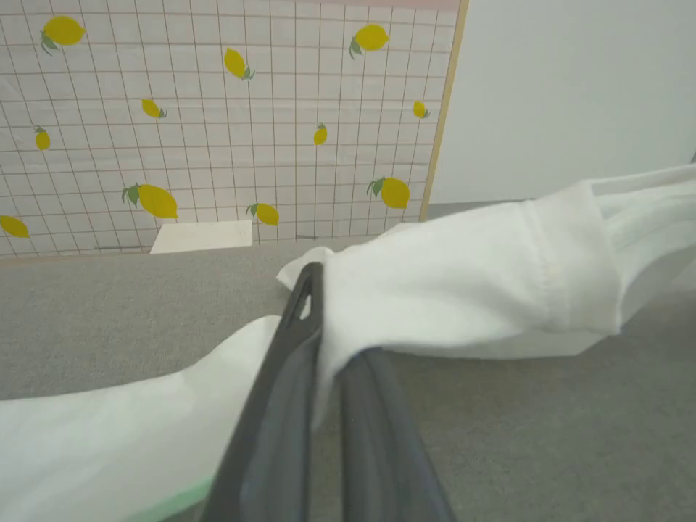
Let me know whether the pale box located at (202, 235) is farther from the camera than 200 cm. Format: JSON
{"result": false}
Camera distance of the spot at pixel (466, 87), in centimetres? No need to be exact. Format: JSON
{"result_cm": 103}
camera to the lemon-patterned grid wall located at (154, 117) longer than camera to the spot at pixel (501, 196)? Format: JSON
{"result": false}
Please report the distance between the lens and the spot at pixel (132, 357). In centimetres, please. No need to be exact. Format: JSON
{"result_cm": 24}
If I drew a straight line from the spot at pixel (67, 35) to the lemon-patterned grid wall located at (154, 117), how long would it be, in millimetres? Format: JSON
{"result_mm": 205}
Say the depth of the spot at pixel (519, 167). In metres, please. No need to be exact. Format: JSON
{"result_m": 1.23}
